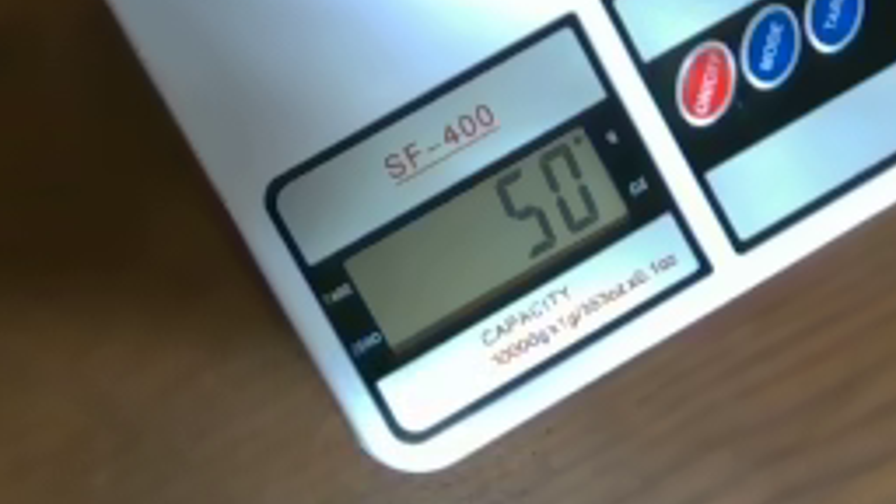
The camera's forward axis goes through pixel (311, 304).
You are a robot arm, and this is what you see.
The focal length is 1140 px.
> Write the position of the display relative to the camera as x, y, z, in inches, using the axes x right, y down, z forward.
1.4, -0.5, 8.3
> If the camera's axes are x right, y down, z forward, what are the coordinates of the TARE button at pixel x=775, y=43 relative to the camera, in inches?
3.4, -1.9, 8.3
